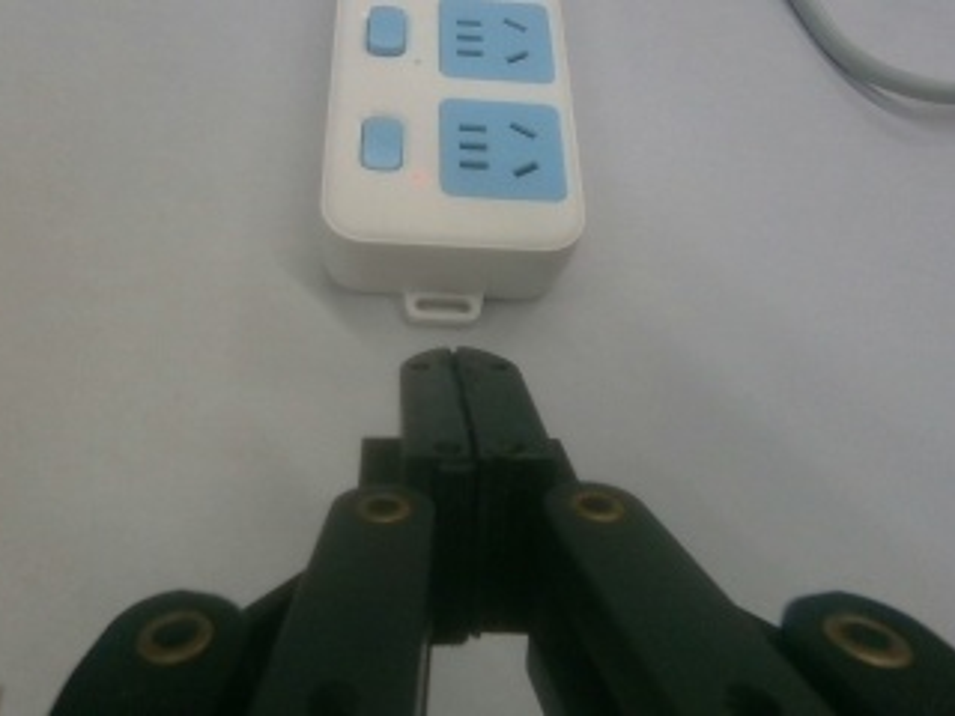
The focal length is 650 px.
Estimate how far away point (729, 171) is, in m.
0.221
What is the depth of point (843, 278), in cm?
20.6
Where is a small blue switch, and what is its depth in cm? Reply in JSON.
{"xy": [386, 43], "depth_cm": 19.2}
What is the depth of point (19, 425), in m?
0.169
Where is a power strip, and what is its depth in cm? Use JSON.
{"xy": [452, 174], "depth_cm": 17.5}
